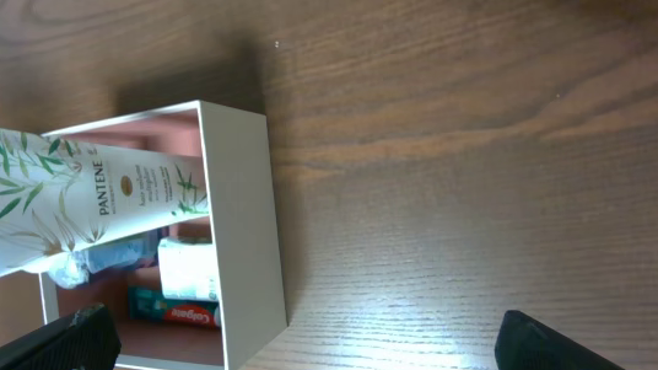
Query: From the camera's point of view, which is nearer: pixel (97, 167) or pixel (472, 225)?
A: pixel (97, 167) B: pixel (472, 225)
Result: A
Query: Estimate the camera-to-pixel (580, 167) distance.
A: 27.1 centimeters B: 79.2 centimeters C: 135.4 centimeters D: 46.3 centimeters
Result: A
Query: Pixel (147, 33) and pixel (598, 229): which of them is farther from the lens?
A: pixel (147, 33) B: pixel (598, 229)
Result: A
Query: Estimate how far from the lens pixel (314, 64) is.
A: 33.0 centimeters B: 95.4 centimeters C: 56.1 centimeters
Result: A
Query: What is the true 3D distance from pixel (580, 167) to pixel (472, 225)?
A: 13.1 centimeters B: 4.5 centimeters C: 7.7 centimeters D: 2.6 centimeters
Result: C
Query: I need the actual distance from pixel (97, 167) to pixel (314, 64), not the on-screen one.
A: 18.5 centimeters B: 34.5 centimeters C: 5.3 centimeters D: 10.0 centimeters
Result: A
